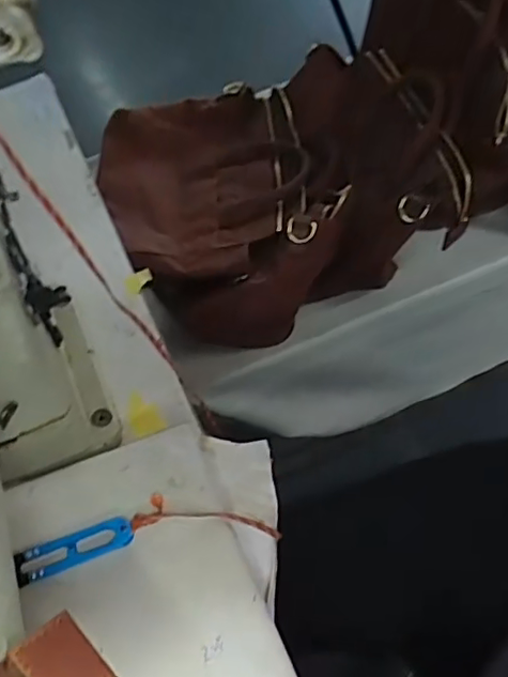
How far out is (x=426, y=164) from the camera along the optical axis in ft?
2.264

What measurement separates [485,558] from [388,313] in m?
0.344

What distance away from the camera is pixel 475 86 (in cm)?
73.4

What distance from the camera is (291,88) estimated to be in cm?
82.3

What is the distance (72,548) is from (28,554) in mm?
28

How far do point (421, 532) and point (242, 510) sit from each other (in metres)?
0.184

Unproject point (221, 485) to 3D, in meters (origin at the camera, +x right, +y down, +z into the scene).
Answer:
(-0.022, 0.101, 0.421)

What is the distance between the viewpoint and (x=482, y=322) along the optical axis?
0.911 m

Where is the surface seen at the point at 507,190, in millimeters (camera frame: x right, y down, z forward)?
(279, -158, 749)

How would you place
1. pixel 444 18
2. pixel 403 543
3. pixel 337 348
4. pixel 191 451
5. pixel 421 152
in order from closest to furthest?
1. pixel 191 451
2. pixel 403 543
3. pixel 421 152
4. pixel 337 348
5. pixel 444 18

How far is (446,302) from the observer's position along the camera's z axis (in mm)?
812

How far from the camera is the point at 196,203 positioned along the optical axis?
78.4 centimetres

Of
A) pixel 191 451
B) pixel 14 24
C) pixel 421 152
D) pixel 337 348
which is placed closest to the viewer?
pixel 14 24

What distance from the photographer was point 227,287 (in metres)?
0.697

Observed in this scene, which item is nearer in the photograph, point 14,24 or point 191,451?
point 14,24

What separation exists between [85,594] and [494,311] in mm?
724

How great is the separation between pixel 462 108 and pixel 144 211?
36.5cm

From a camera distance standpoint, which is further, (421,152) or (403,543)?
(421,152)

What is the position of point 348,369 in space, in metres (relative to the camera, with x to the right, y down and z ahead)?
(0.121, 0.044, 0.831)

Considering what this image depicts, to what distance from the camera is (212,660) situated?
33.6 cm

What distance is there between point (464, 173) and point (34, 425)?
51.3 centimetres

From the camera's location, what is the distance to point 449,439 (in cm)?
139.9

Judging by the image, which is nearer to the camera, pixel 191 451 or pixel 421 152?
pixel 191 451
